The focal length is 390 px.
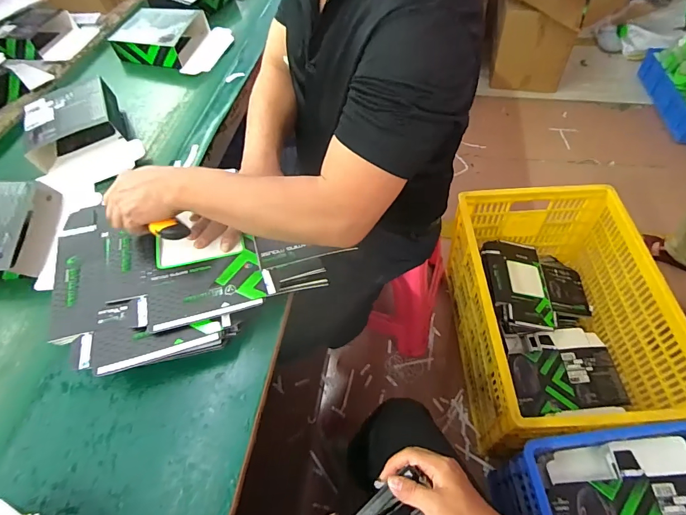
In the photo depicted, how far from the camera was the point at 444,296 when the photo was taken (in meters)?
1.444

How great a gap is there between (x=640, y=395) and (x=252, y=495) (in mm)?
1159

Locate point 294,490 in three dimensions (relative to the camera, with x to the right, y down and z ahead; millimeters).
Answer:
(-137, 693, 1190)

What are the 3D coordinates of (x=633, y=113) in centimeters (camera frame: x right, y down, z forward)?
(161.8, -79.9, 201.0)

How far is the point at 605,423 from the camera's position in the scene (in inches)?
31.99

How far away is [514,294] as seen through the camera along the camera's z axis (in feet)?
3.961

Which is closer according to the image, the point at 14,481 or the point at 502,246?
the point at 14,481

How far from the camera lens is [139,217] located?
0.597m

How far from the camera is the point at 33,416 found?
0.567 m

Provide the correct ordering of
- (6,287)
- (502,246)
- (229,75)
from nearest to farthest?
(6,287) → (229,75) → (502,246)

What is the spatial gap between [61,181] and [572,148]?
6.620 ft

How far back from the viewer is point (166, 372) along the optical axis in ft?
1.928

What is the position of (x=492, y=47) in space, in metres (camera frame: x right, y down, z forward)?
(0.906, -1.261, 2.263)

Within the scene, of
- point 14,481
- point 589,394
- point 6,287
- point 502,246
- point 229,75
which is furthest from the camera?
point 502,246

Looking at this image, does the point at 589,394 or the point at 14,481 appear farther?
the point at 589,394

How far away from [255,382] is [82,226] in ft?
1.329

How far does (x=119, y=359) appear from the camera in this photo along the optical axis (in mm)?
554

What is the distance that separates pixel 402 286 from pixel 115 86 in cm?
88.6

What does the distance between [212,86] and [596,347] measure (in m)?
1.344

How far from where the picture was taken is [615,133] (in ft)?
6.230

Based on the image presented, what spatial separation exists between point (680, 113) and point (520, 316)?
5.346ft

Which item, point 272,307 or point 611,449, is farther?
point 611,449

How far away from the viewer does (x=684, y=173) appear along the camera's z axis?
1.464m
